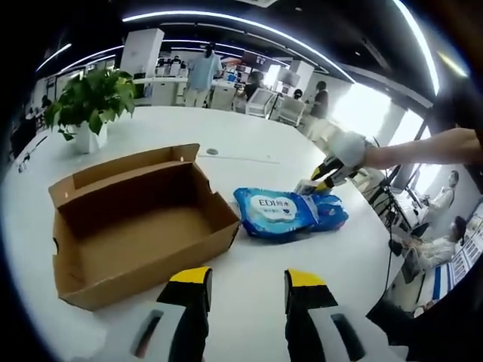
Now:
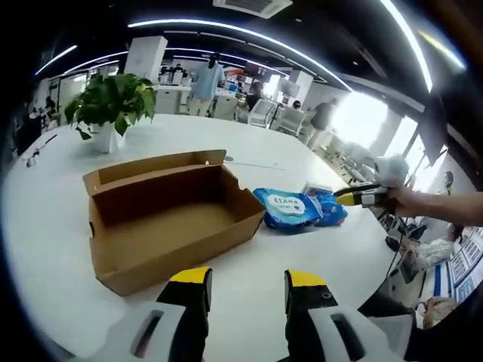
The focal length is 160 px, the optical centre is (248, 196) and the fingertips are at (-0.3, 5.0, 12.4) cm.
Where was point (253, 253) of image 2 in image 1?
[232, 265]
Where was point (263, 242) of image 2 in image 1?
[244, 253]
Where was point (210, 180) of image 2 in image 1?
[182, 180]
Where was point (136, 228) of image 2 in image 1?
[106, 239]
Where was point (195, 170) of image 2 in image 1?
[166, 169]
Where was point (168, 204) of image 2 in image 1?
[138, 210]
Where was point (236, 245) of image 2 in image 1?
[209, 259]
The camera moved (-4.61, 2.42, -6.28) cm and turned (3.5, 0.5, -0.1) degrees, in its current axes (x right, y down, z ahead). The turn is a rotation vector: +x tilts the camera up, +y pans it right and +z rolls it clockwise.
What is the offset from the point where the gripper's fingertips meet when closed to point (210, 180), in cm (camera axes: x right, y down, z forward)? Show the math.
In image 1: (182, 180)
Lens distortion: too large to triangulate
Depth by eye ≈ 36.2 cm
Right of the camera ≈ -9.0 cm
Down from the camera ≈ -3.8 cm
From the fingertips = (right, down, depth) − fingertips = (-9.0, -3.8, 36.2) − (-0.3, 5.0, 12.4) = (-8.7, -8.8, 23.8) cm
Would the fingertips close on that exact spot? no
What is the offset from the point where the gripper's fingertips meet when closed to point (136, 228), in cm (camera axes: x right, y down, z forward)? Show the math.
In image 1: (106, 239)
Lens distortion: too large to triangulate
Depth by eye ≈ 25.4 cm
Right of the camera ≈ -22.3 cm
Down from the camera ≈ 6.3 cm
From the fingertips = (right, down, depth) − fingertips = (-22.3, 6.3, 25.4) − (-0.3, 5.0, 12.4) = (-22.0, 1.3, 13.0) cm
Would the fingertips close on that exact spot? no
